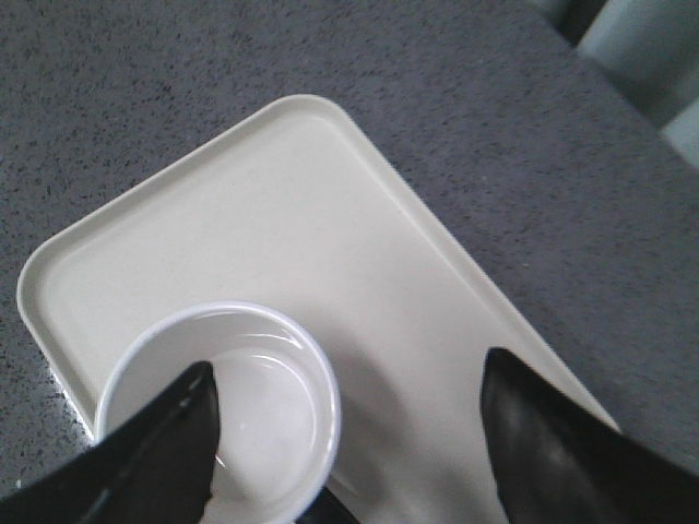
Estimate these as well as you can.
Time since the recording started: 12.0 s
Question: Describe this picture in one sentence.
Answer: Two dark, blurry gripper fingers reach towards a white cup standing on a cream tray, which rests on a dark speckled surface.

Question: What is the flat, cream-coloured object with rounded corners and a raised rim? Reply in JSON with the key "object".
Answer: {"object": "tray"}

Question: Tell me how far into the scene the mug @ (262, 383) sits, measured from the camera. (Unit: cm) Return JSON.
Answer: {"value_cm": 29.7}

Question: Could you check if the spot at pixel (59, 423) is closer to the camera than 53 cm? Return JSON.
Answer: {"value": true}

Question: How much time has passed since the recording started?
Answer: 12.0 seconds have passed since the recording started.

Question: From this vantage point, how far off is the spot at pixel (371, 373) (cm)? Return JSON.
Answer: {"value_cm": 30.1}

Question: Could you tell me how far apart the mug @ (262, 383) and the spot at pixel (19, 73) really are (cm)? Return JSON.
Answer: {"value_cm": 26.1}

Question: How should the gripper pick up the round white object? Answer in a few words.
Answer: Gently pinch its side wall.

